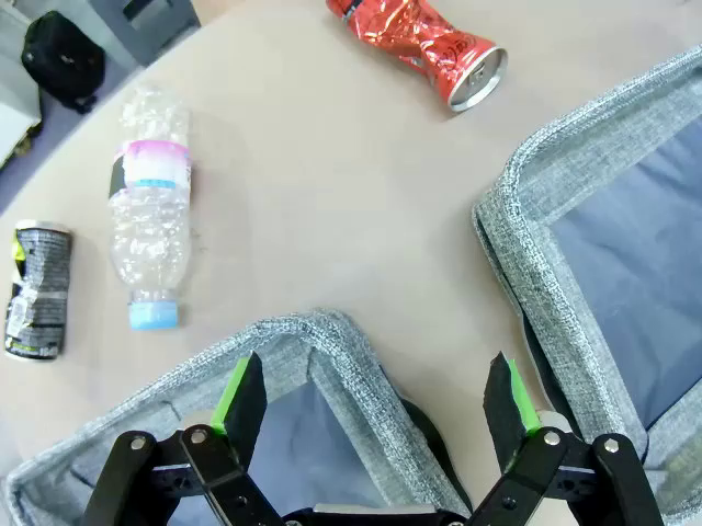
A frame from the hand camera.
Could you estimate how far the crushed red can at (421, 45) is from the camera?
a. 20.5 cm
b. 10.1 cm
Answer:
a.
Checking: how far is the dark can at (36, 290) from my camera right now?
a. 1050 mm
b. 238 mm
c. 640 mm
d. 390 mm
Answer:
b.
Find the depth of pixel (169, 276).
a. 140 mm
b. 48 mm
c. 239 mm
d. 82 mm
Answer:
c.
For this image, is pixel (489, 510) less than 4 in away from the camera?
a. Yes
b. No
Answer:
a.
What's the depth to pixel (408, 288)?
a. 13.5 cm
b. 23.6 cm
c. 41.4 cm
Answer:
b.
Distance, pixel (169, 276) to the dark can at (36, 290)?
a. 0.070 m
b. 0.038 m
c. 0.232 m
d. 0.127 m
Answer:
d.
